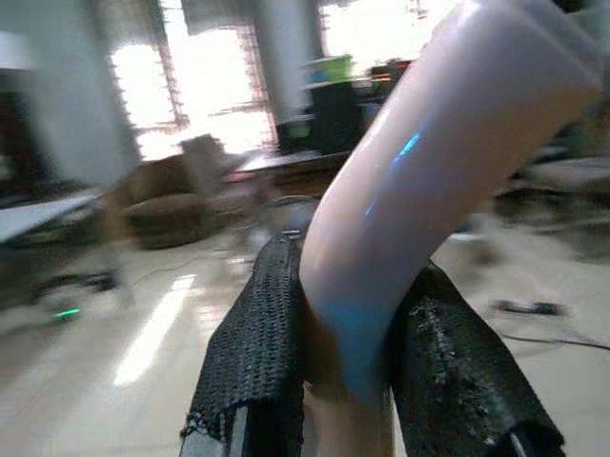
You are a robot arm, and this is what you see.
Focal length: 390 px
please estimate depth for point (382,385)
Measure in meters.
Somewhere near 0.078 m.
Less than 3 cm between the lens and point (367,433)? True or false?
False.
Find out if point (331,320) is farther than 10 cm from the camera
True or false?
False.
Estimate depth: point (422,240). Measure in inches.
The depth is 2.5 in.
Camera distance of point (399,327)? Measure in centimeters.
7.0 cm from the camera.
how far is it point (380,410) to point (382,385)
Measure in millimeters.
About 8 mm.
